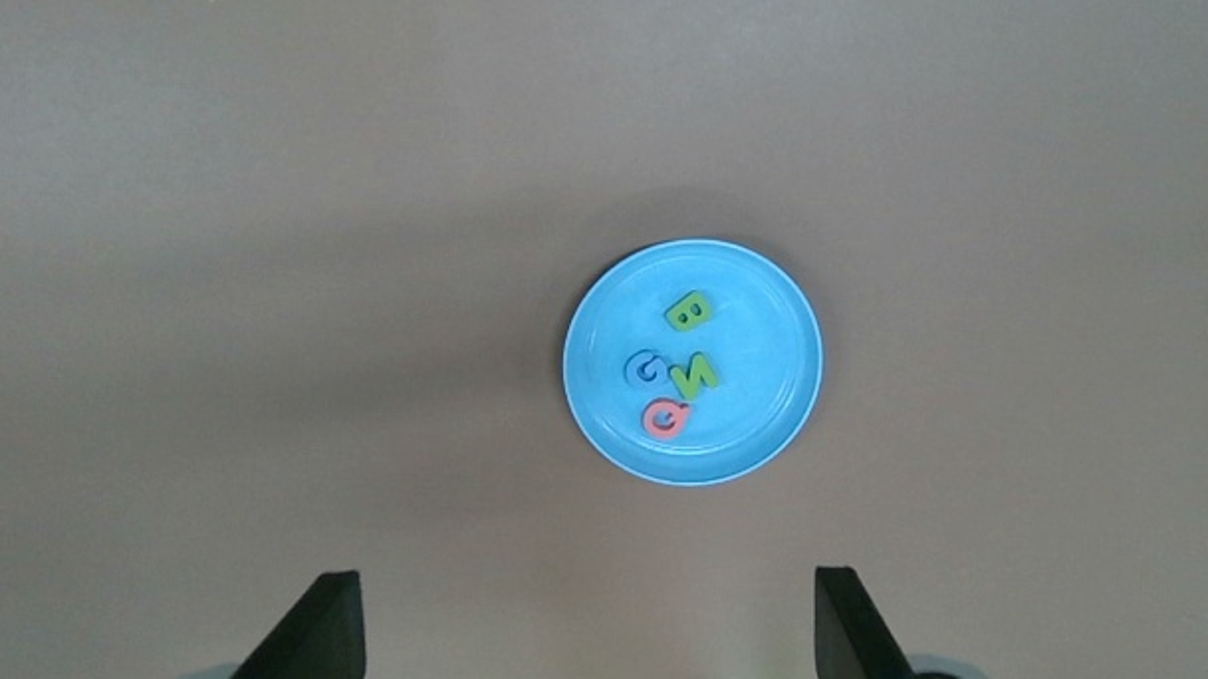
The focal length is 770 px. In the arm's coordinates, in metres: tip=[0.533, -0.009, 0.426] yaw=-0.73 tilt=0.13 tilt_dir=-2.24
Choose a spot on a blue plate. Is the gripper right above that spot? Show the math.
Blue plate: pixel (695, 350)
Spot straight below the gripper: (613, 242)
Offset right in the picture ≈ 0.061 m
Offset up in the picture ≈ -0.085 m
Picture right, in the arm's axes = (cos(yaw), sin(yaw)) = (cos(-0.73), sin(-0.73)) = (0.745, -0.667)
Picture up, in the arm's axes = (-sin(yaw), cos(yaw)) = (0.667, 0.745)
Move = offset right * picture right + offset up * picture up = 0.061 * (0.745, -0.667) + (-0.085) * (0.667, 0.745) = (-0.011, -0.104) m
Target = tip + move = (0.533, -0.009) + (-0.011, -0.104) = (0.522, -0.113) m
Length of the move = sqrt((-0.011)^2 + (-0.104)^2) = 0.105 m
Lined up (within 0.02 m)? 0.105 >= 0.02, so no
